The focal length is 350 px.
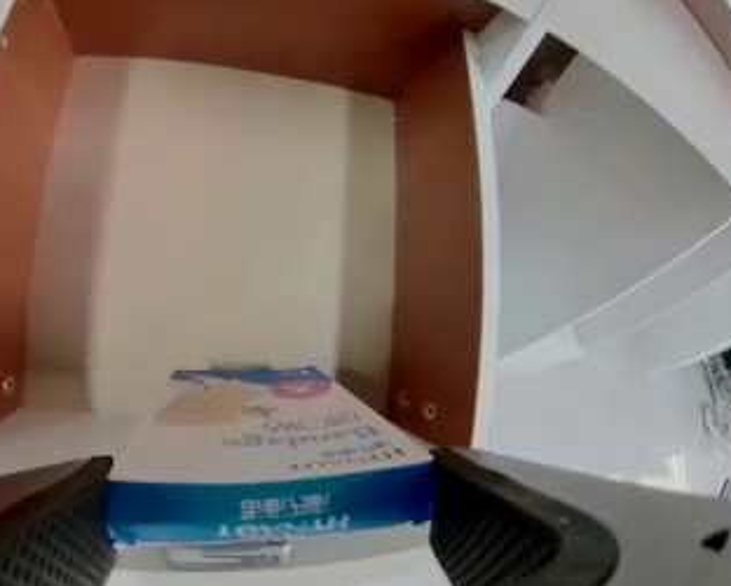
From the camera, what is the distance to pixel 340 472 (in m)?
0.073

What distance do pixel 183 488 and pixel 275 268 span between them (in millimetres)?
184

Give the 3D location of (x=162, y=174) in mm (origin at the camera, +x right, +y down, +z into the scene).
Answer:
(-133, -81, 203)

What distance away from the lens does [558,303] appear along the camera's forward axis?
0.597 meters

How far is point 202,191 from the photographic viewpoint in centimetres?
21.5

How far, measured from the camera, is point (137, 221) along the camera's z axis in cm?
19.5

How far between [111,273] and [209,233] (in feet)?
0.232

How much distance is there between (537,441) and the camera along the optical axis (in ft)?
2.604

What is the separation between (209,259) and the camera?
21.5 centimetres

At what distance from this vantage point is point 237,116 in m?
0.228

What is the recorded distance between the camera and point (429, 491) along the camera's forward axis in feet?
0.256

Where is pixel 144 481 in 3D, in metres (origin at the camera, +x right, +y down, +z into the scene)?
(-0.044, 0.041, 0.059)

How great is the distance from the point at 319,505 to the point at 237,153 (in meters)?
0.228

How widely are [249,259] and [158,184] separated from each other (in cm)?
8.2

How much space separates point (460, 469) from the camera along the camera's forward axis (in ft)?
0.247

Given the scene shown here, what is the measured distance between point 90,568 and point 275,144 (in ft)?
0.837

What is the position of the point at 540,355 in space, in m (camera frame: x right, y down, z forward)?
(0.402, 0.140, 0.798)
